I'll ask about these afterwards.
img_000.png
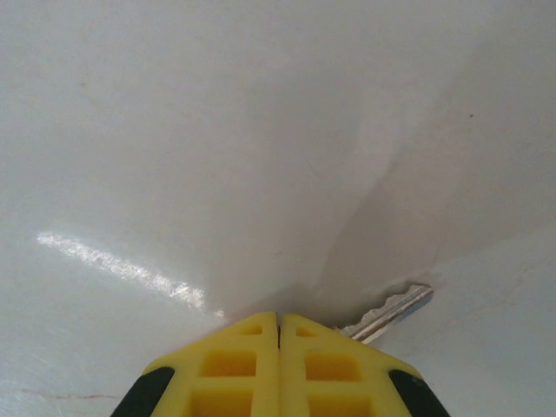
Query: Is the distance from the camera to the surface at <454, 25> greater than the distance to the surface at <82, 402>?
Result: No
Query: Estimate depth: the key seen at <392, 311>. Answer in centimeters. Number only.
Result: 10
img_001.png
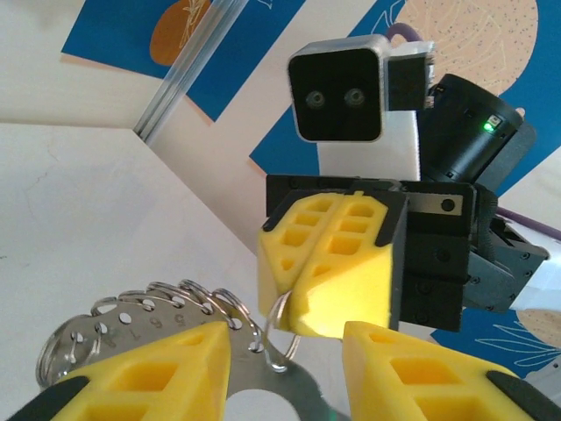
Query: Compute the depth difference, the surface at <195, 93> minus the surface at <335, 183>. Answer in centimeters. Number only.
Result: 61
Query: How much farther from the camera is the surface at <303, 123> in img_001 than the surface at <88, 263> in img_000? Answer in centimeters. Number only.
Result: 7
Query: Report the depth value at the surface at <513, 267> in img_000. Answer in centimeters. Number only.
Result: 9
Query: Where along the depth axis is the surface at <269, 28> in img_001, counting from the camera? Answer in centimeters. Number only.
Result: 71
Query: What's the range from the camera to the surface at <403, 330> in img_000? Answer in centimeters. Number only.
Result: 10
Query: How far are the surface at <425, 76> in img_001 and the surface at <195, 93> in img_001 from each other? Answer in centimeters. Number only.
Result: 72
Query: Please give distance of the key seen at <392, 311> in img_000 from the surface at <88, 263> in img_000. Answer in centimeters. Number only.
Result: 9
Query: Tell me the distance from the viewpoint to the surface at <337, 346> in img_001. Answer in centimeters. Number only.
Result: 69
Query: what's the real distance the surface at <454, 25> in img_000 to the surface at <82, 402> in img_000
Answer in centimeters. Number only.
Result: 16
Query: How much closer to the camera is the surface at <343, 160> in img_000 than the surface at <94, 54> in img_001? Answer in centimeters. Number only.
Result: 48
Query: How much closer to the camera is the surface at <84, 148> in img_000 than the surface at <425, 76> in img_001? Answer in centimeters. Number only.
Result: 6
